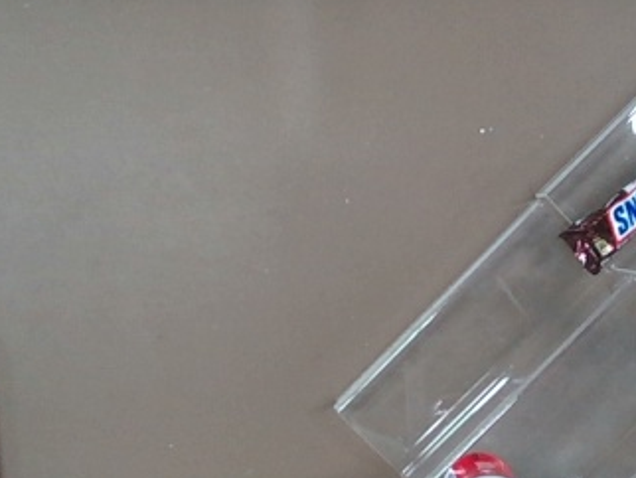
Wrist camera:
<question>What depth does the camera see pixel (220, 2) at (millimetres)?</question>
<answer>634mm</answer>
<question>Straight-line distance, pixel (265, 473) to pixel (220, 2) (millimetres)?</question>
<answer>370mm</answer>
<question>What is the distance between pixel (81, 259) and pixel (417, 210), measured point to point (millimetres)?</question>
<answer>267mm</answer>
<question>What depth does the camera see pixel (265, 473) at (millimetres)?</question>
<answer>623mm</answer>
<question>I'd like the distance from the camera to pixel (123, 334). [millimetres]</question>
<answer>636mm</answer>
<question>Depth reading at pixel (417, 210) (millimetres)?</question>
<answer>619mm</answer>
